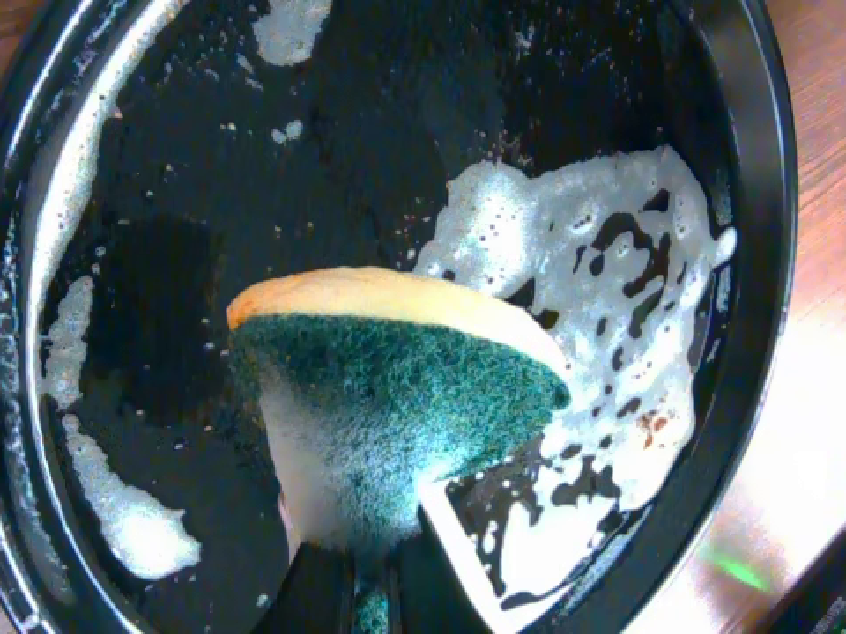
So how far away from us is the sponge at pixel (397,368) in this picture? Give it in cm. Around 7.3cm.
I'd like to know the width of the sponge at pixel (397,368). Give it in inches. Around 1.5in.
